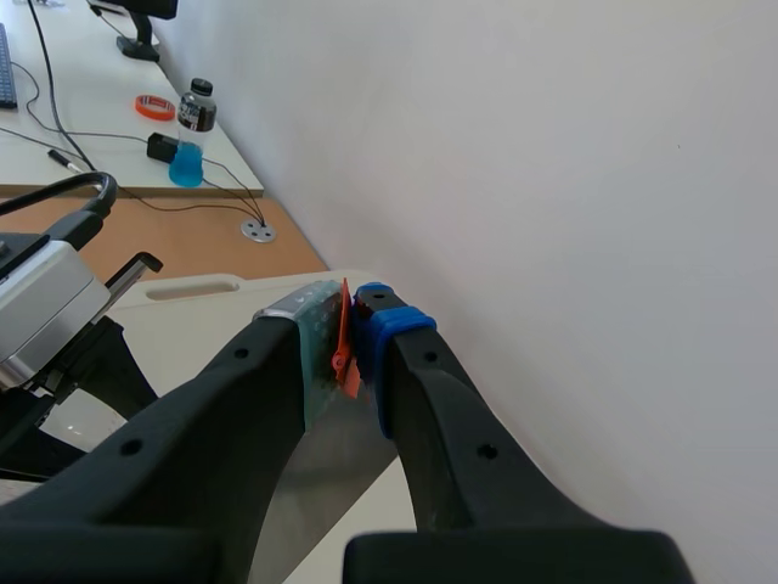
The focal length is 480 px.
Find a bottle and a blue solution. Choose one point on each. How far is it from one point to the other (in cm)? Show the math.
Bottle: pixel (198, 106), depth ≈ 90.9 cm
Blue solution: pixel (185, 173), depth ≈ 100.3 cm
Difference across the image ≈ 12.6 cm
Depth difference = 100.3 − 90.9 = 9.4 cm
Straight-line distance = √(difference across the image² + depth difference²) = √(12.6² + 9.4²) = 15.7 cm
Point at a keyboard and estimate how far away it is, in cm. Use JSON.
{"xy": [6, 100], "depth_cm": 94.8}
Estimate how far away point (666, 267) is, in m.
0.548
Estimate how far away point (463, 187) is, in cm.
74.1
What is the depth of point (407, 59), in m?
0.787
